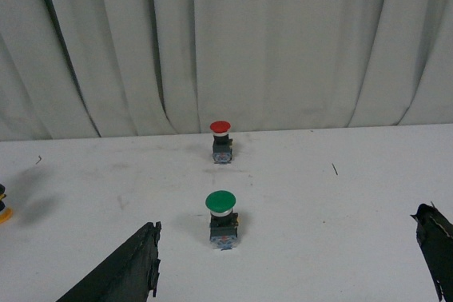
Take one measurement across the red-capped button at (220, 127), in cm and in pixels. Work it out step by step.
Physical size: about 3.6 cm
Opposite edges: (210, 127), (230, 127)
Size in the image = 230 - 210 = 20 px
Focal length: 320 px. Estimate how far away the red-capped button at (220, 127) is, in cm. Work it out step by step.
Depth = focal length * physical size / size in the image = 320 * 3.6 / 20 = 57.6 cm
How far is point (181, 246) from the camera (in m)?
0.433
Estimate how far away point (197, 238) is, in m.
0.445
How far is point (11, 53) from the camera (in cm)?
58.1
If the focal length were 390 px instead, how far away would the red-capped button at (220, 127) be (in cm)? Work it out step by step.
Depth = focal length * physical size / size in the image = 390 * 3.6 / 20 = 70.2 cm
